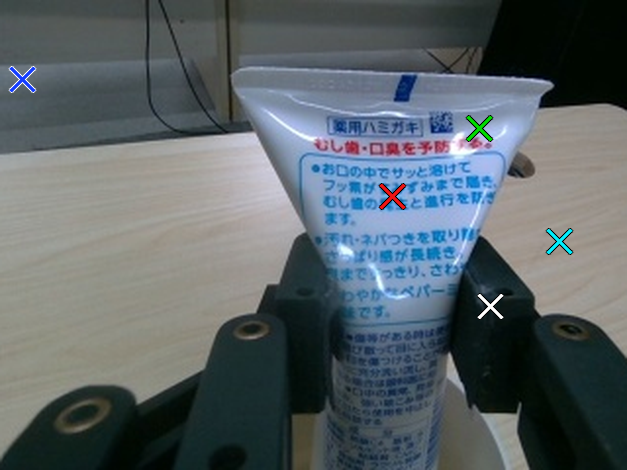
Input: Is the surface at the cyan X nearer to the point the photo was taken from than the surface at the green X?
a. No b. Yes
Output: a
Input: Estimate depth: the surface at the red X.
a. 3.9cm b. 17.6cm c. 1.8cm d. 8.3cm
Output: d
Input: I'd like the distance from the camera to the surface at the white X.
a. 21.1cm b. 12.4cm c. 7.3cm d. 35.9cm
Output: c
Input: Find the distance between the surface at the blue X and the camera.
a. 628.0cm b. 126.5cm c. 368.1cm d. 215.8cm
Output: b
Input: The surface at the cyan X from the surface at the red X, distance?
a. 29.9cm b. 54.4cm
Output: a
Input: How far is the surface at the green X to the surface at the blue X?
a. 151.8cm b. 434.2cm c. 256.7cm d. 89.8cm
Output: a
